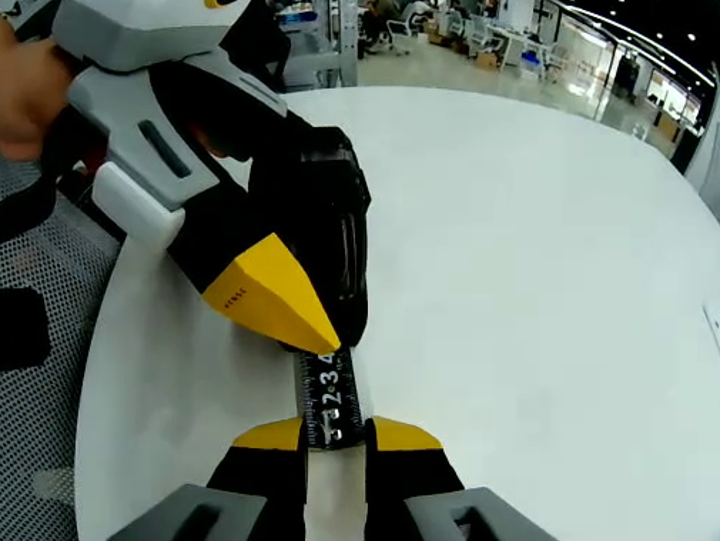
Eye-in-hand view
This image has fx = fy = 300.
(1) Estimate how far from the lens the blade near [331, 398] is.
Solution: 11.2 cm
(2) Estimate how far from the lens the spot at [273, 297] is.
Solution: 10.2 cm
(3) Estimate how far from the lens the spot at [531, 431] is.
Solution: 12.3 cm
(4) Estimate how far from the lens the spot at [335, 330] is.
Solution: 13.0 cm
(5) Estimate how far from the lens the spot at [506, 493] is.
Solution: 10.4 cm
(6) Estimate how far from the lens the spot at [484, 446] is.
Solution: 12.0 cm
